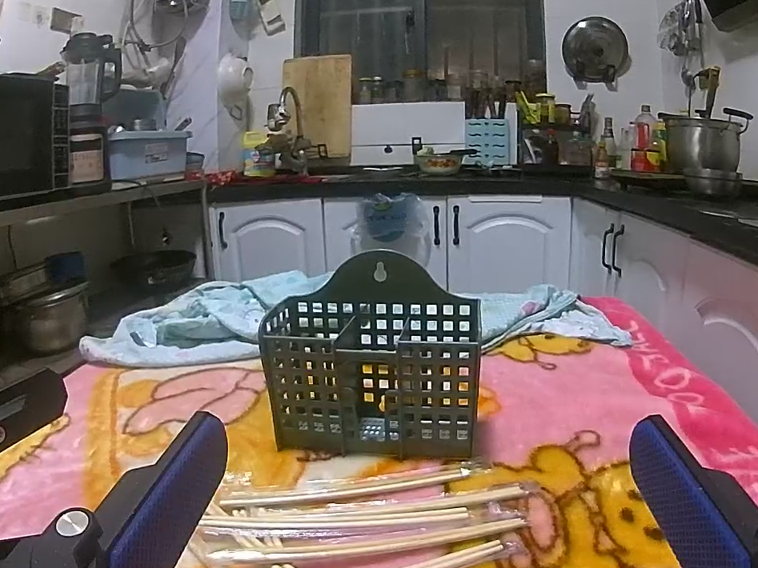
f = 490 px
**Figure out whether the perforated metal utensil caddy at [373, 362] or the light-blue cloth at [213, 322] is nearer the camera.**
The perforated metal utensil caddy

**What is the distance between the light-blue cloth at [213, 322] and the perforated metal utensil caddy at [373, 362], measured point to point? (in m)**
~0.364 meters

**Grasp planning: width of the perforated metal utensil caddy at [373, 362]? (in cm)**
~17.6 centimeters

